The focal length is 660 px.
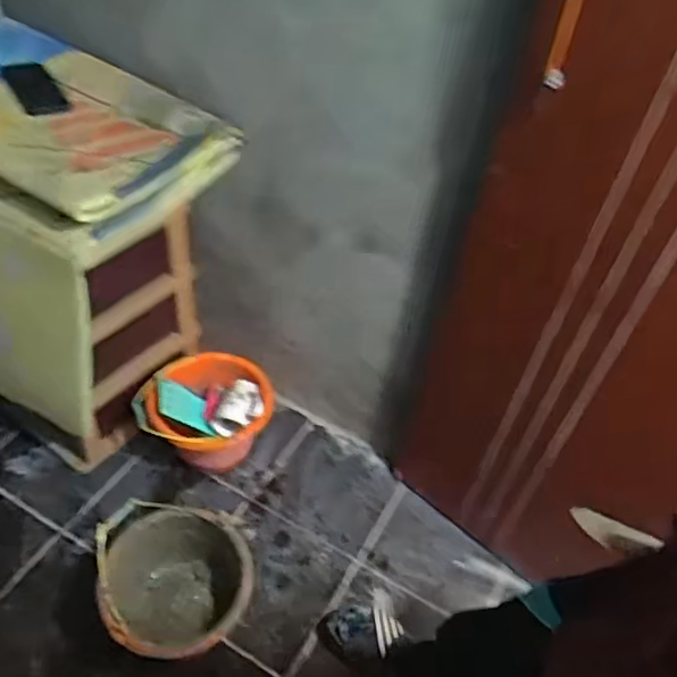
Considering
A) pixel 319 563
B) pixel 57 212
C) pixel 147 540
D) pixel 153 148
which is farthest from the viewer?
pixel 319 563

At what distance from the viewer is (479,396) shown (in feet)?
4.36

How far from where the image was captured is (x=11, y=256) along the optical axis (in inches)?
39.61

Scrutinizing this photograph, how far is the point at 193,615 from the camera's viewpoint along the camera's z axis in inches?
51.72

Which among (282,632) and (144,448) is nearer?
(282,632)

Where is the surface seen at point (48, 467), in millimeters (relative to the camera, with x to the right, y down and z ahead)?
(-699, 310, 1579)

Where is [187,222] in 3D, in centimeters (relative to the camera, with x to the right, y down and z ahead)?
(-32.0, -24.8, 139.5)

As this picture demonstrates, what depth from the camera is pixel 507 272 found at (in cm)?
117.4

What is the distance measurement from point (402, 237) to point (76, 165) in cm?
62.6

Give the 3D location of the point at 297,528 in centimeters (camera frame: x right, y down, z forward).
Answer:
(-9.7, 44.5, 153.4)

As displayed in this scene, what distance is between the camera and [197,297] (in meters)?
1.55

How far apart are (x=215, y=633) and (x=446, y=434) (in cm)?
58.8

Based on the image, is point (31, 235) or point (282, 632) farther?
point (282, 632)

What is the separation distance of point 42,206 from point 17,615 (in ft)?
2.88

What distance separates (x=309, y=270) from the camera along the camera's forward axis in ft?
4.49

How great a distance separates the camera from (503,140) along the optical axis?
37.21 inches

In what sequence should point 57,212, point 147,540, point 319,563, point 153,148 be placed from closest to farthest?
point 57,212 → point 153,148 → point 147,540 → point 319,563

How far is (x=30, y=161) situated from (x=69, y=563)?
0.87 meters

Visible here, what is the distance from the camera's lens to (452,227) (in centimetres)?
110.8

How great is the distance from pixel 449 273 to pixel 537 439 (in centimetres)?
35.9

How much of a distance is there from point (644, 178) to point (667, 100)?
10.2 cm

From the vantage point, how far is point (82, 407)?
4.071 feet

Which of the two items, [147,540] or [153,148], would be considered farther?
[147,540]
